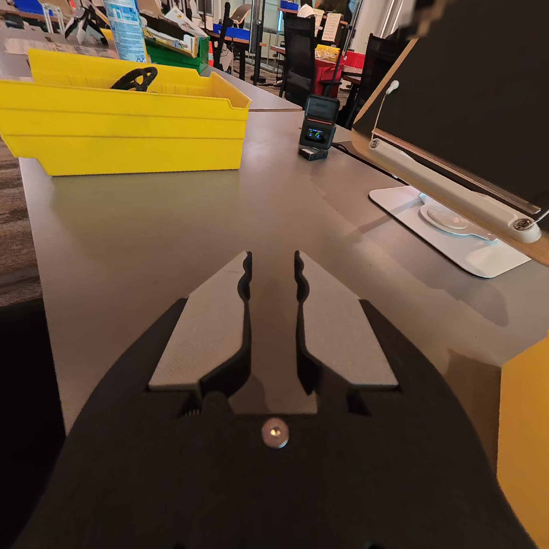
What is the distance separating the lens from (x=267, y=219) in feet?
1.04

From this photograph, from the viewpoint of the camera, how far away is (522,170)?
0.23 metres

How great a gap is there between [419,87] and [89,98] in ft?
1.31

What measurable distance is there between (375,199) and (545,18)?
0.23m

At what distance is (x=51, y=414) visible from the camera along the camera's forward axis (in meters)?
0.27

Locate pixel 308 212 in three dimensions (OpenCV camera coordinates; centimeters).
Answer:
(5.1, -9.4, 34.6)

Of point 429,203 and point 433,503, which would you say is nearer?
point 433,503

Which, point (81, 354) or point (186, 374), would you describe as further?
point (81, 354)

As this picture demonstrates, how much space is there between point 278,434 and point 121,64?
0.57m

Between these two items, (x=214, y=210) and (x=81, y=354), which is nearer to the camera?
(x=81, y=354)

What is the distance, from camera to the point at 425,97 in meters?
0.29

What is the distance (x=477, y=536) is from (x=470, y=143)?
0.34m

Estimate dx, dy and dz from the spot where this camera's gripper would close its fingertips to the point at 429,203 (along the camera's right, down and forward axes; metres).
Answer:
(0.278, -0.113, 0.259)

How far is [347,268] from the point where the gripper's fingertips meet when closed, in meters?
0.15

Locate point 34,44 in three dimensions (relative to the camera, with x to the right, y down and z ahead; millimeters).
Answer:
(-886, -848, 851)

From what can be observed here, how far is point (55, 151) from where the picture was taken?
286mm

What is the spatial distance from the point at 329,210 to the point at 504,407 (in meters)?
0.29

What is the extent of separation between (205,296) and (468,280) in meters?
0.34

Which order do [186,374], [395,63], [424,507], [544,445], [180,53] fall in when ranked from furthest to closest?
[180,53], [395,63], [544,445], [186,374], [424,507]

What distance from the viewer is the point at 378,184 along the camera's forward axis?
1.499ft

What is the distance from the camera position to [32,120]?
255 mm

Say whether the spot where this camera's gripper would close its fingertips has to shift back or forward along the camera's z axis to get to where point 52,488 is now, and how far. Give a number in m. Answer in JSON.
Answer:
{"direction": "back", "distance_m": 0.108}

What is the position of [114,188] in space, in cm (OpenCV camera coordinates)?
(-21.6, -11.6, 31.1)

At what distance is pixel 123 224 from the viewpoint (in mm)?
265

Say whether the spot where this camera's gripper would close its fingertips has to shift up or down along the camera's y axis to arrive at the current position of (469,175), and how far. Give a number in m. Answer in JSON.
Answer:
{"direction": "up", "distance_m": 0.095}

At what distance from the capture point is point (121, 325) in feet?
0.60

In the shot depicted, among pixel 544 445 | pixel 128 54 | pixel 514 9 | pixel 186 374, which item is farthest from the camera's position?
pixel 128 54
